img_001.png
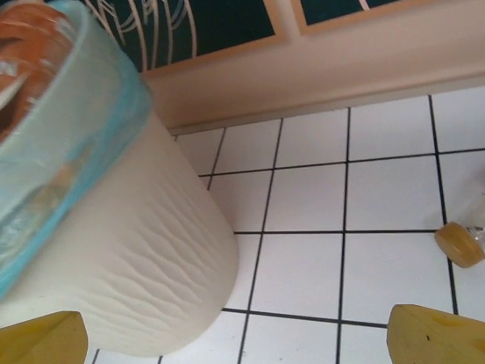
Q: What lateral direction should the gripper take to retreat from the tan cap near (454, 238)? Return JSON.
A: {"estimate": "left"}
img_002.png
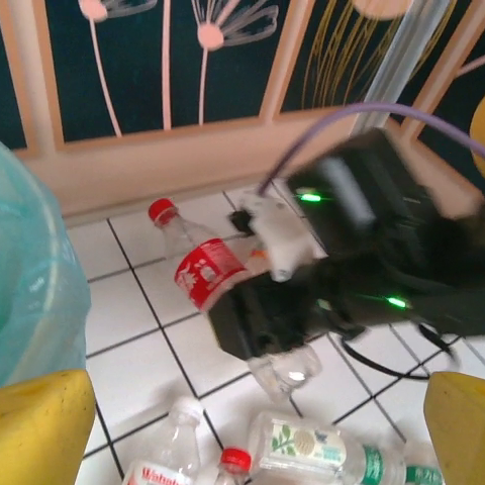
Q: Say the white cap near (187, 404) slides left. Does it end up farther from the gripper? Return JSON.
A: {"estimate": true}
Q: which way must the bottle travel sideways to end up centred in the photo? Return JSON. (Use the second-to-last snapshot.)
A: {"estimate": "left"}
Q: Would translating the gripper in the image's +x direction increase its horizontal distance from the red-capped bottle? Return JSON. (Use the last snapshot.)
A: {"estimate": true}
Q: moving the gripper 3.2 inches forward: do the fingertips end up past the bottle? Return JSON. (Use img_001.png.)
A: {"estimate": false}
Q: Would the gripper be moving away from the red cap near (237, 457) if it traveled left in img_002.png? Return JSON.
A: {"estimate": false}
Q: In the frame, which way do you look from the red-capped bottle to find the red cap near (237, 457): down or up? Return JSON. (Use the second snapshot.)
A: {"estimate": "down"}
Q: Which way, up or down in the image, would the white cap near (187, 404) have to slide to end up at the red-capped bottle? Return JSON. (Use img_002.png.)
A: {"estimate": "up"}
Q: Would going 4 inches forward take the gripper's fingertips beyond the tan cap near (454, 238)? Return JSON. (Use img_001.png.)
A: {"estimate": false}
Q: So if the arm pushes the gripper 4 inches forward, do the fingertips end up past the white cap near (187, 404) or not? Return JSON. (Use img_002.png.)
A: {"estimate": false}
